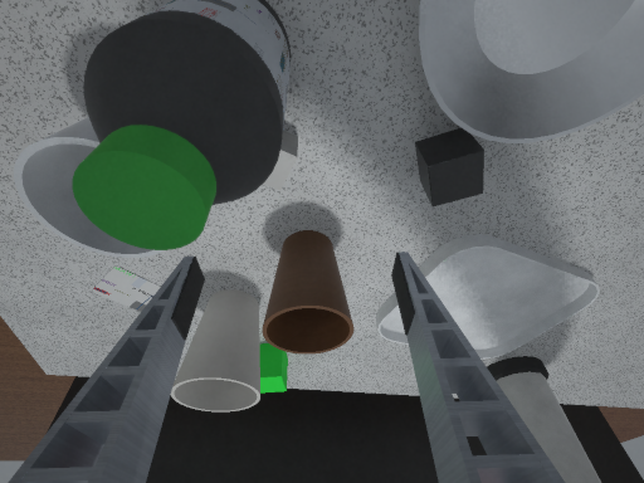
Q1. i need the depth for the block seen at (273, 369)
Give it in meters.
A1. about 0.377 m

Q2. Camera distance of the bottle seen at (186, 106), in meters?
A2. about 0.084 m

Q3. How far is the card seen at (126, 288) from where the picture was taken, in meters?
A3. about 0.317 m

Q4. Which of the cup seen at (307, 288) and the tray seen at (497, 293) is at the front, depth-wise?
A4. the cup

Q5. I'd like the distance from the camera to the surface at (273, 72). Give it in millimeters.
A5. about 114 mm

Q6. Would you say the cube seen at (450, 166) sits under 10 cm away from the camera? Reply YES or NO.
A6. NO

